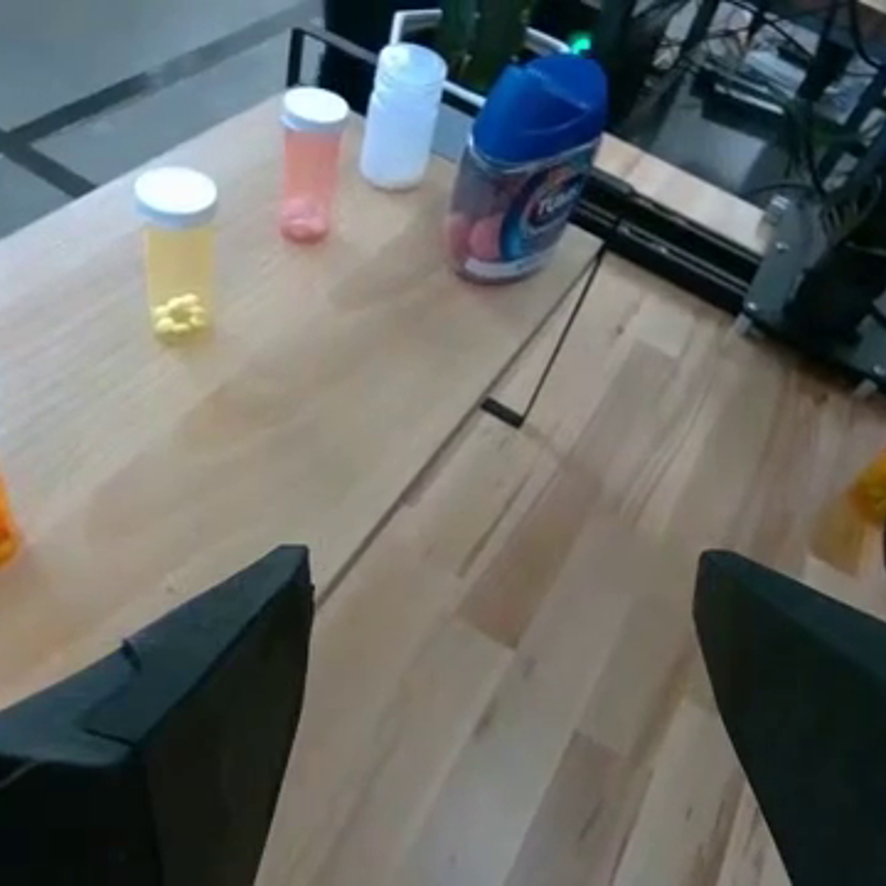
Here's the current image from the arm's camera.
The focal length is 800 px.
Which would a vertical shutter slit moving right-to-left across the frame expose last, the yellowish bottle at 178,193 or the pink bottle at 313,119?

the yellowish bottle

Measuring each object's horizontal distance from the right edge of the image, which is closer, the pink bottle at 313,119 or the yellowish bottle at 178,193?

the pink bottle

